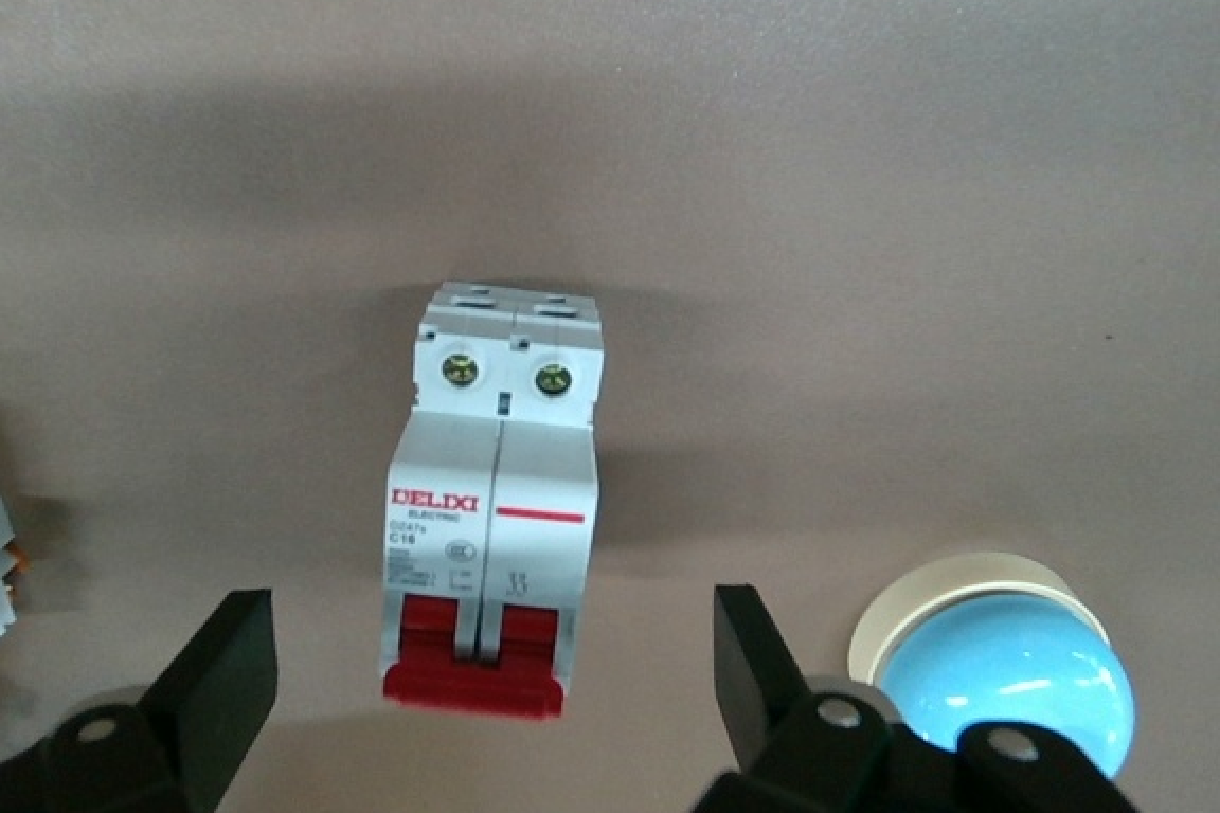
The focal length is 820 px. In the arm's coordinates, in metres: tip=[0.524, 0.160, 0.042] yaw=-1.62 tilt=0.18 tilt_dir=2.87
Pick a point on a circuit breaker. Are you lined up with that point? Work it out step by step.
Circuit breaker: pixel (494, 498)
Spot straight below the gripper: (493, 608)
Offset right in the image ≈ 0.002 m
Offset up in the image ≈ 0.033 m
Image right, in the arm's axes = (cos(yaw), sin(yaw)) = (cos(-1.62), sin(-1.62)) = (-0.049, -0.999)
Image up, in the arm's axes = (-sin(yaw), cos(yaw)) = (0.999, -0.049)
Move = offset right * image right + offset up * image up = 0.002 * (-0.049, -0.999) + 0.033 * (0.999, -0.049) = (0.033, -0.004) m
New position = tip + move = (0.524, 0.160) + (0.033, -0.004) = (0.557, 0.156) m
Distance to move = sqrt(0.033^2 + (-0.004)^2) = 0.033 m
Lined up (within 0.02 m)? 0.033 >= 0.02, so no
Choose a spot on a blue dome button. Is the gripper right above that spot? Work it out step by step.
Blue dome button: pixel (998, 674)
Spot straight below the gripper: (493, 608)
Offset right in the image ≈ 0.116 m
Offset up in the image ≈ -0.033 m
Image right, in the arm's axes = (cos(yaw), sin(yaw)) = (cos(-1.62), sin(-1.62)) = (-0.049, -0.999)
Image up, in the arm's axes = (-sin(yaw), cos(yaw)) = (0.999, -0.049)
Move = offset right * image right + offset up * image up = 0.116 * (-0.049, -0.999) + (-0.033) * (0.999, -0.049) = (-0.039, -0.114) m
New position = tip + move = (0.524, 0.160) + (-0.039, -0.114) = (0.485, 0.046) m
Distance to move = sqrt((-0.039)^2 + (-0.114)^2) = 0.120 m
Lined up (within 0.02 m)? 0.120 >= 0.02, so no
